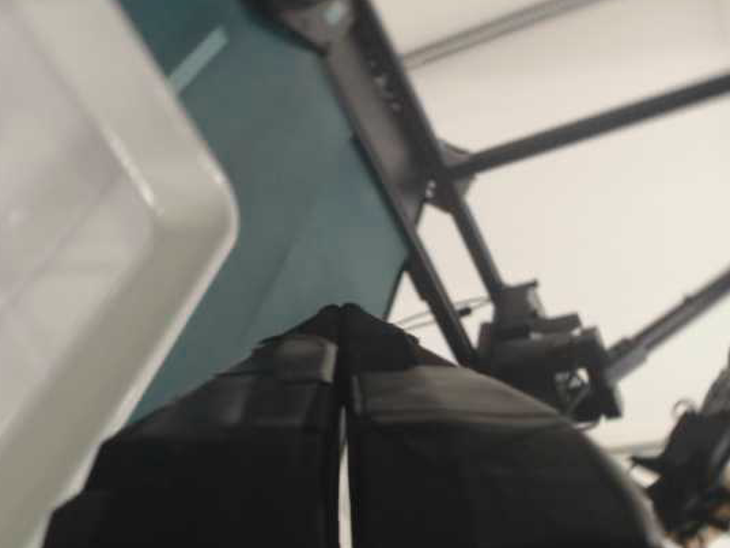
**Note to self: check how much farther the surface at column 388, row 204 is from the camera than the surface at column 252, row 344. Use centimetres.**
28.7 cm

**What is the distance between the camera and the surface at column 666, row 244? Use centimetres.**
171.2 cm

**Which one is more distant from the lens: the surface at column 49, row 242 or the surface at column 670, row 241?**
the surface at column 670, row 241

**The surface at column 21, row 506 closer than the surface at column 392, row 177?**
yes

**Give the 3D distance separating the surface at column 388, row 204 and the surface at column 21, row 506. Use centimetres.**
58.0 cm

